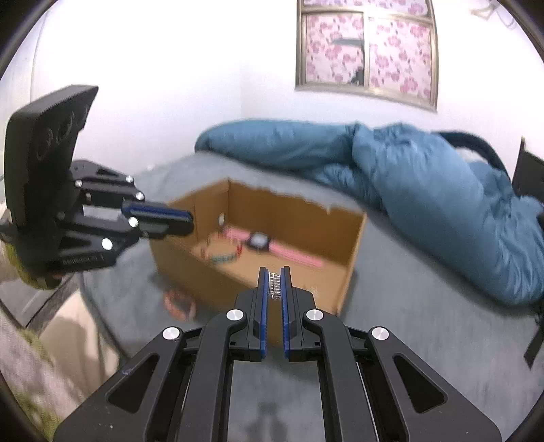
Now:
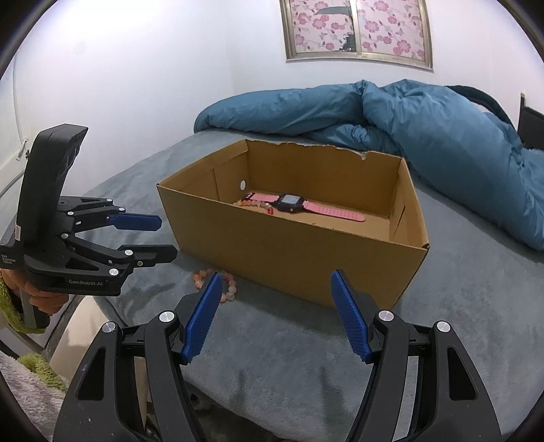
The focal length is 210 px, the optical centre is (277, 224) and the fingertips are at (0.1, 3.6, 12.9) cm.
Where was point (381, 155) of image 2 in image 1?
[344, 212]
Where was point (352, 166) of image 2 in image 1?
[318, 218]
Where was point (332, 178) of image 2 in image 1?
[299, 225]
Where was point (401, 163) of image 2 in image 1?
[363, 221]
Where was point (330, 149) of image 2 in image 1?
[299, 201]
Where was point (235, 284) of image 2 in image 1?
[195, 309]
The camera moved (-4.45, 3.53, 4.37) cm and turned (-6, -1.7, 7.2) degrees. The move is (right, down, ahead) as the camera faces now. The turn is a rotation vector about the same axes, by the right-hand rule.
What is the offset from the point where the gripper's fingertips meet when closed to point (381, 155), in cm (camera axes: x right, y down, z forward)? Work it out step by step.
Same point in image 1: (344, 212)
Lens distortion: too large to triangulate
Depth by eye ≈ 28.5 cm
Right of the camera ≈ 16.1 cm
Down from the camera ≈ -10.7 cm
Offset = (right, down, depth) - fingertips = (16.1, -10.7, 28.5) - (0.1, 3.6, 12.9) = (16.0, -14.3, 15.6) cm
Between the fingers? no
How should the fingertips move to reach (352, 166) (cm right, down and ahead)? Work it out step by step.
Same point in image 1: (318, 218)
Lens distortion: too large to triangulate
Depth by eye ≈ 31.9 cm
Right of the camera ≈ 12.2 cm
Down from the camera ≈ -9.5 cm
Offset = (right, down, depth) - fingertips = (12.2, -9.5, 31.9) - (0.1, 3.6, 12.9) = (12.1, -13.1, 19.0) cm
Between the fingers? no
